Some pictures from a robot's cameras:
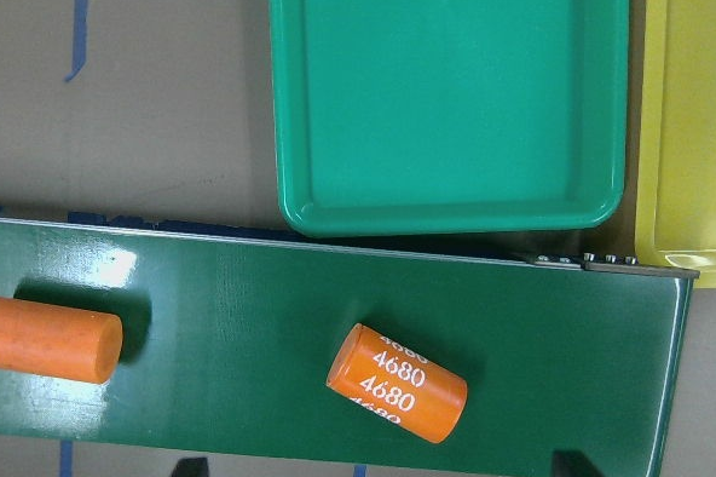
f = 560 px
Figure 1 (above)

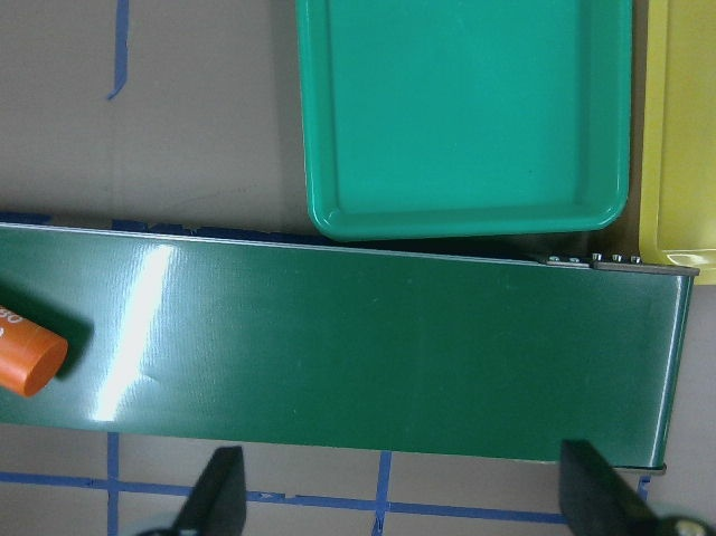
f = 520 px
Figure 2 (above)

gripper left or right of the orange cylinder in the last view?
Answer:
right
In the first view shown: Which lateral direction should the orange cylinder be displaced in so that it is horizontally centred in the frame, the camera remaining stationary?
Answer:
right
